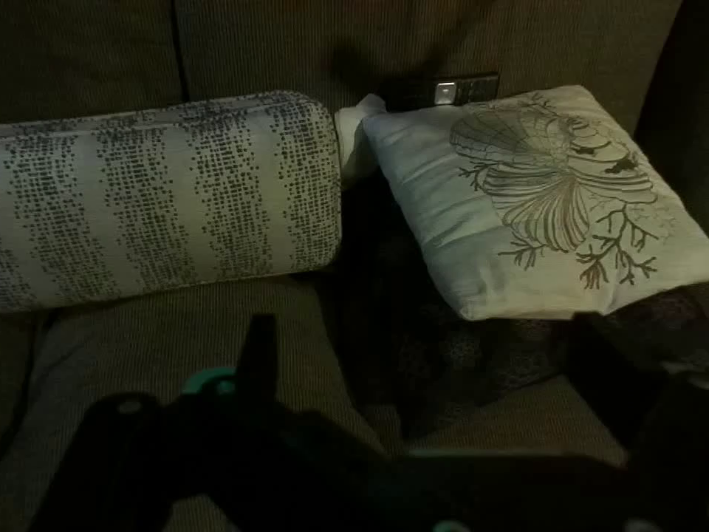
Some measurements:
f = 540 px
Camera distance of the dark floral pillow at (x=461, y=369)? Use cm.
77.4 centimetres

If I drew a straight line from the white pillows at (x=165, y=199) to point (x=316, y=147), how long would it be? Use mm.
229 millimetres

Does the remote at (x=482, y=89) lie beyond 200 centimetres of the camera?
No

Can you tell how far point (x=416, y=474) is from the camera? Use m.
0.081 metres

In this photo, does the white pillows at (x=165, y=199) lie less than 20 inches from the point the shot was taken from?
No

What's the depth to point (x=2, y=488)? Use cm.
63.0 centimetres

